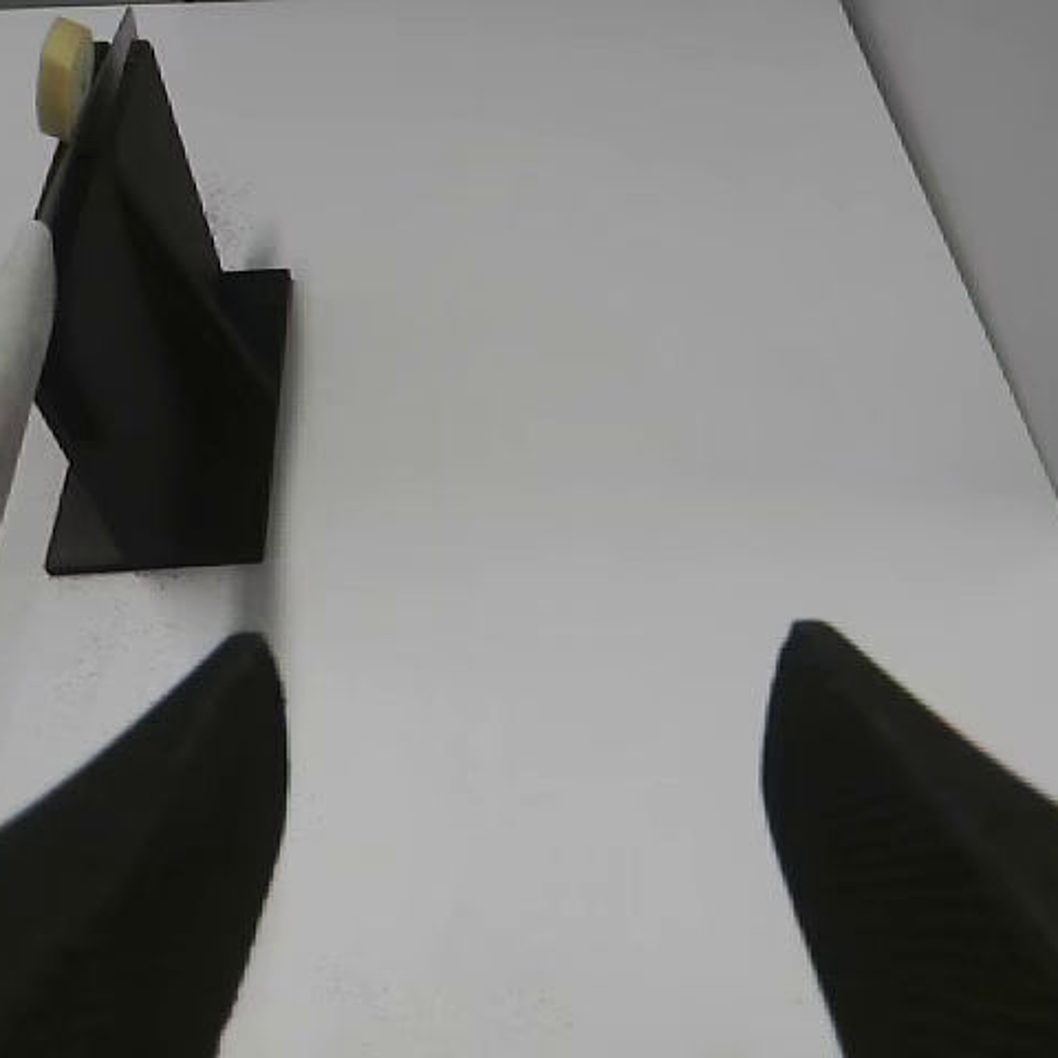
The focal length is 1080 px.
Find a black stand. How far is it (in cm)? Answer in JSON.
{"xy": [157, 386], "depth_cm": 38.9}
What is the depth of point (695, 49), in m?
0.612
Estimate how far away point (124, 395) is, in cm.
35.7
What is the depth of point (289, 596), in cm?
40.0
